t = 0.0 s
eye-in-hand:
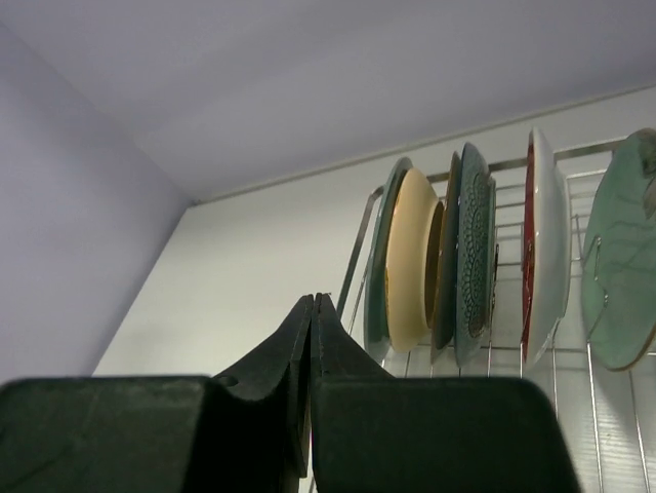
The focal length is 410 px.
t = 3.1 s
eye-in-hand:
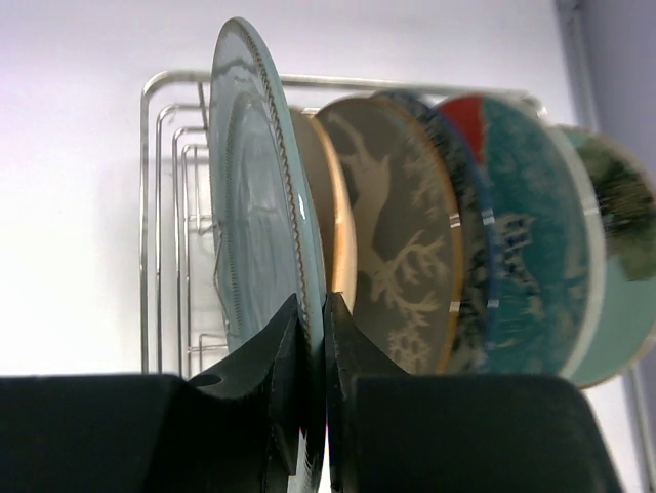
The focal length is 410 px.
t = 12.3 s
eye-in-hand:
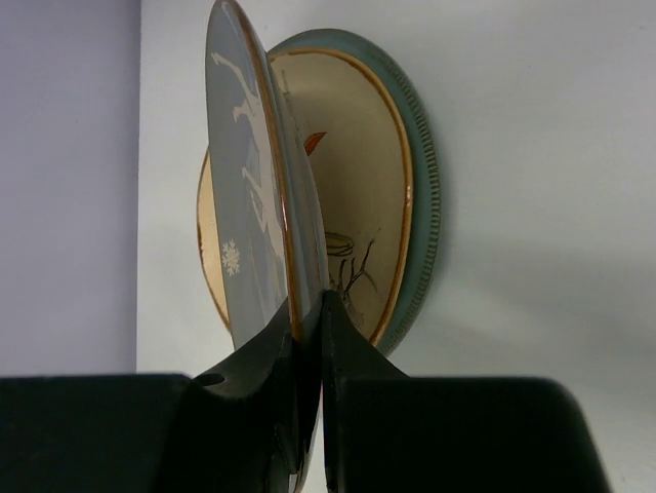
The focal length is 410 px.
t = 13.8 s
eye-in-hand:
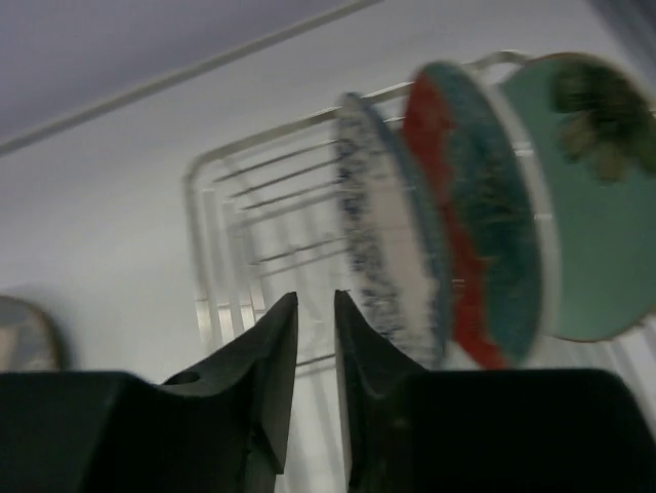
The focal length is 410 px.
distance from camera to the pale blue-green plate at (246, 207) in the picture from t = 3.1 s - 212 millimetres
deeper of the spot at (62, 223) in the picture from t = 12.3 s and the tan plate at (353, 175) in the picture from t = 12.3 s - The spot at (62, 223) in the picture from t = 12.3 s
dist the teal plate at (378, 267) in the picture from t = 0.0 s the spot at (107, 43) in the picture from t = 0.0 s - 785 millimetres
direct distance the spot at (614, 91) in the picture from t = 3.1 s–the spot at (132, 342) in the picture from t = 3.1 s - 613 millimetres
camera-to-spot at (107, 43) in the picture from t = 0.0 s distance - 790 millimetres
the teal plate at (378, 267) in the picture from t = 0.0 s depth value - 329 millimetres
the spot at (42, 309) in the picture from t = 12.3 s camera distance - 471 millimetres
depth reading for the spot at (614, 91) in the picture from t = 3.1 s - 502 millimetres
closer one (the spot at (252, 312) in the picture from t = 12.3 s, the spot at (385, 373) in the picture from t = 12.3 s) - The spot at (385, 373) in the picture from t = 12.3 s
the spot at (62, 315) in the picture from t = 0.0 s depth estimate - 800 millimetres
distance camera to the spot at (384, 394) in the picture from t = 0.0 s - 33 millimetres
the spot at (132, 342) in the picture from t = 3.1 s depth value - 339 millimetres
